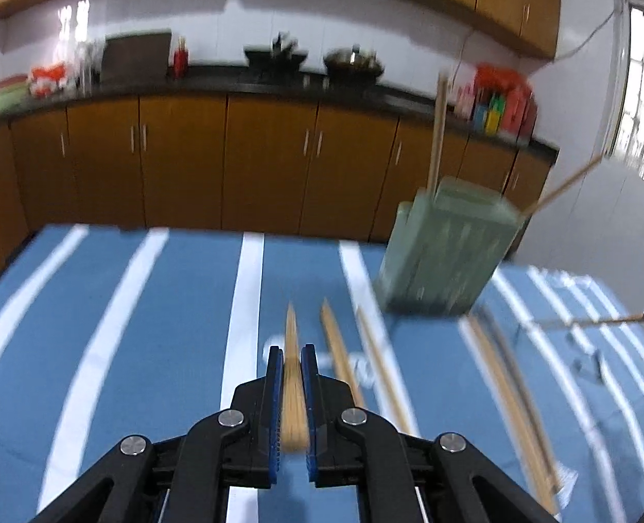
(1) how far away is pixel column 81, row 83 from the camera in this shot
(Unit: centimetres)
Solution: 121.1 centimetres
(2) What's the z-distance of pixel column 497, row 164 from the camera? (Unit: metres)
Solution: 1.546 metres
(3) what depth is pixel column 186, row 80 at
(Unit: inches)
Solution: 48.8 inches
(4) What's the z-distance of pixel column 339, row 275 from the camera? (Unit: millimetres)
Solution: 396 millimetres
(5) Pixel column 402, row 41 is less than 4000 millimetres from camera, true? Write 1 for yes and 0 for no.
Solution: 1
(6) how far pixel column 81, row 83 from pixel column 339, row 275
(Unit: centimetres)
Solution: 191.1 centimetres
